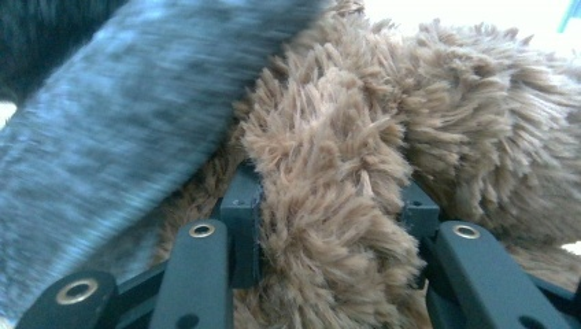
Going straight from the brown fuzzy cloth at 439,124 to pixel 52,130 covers 14 cm.
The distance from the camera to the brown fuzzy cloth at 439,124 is 8 cm.
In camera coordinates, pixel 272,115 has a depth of 9 cm.
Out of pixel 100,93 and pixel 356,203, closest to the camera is pixel 356,203.
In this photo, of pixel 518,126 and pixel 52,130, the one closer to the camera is pixel 518,126.
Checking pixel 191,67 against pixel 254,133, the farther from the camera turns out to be pixel 191,67.
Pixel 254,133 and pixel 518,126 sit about 8 cm from each other.
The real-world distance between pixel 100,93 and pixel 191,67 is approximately 4 cm.
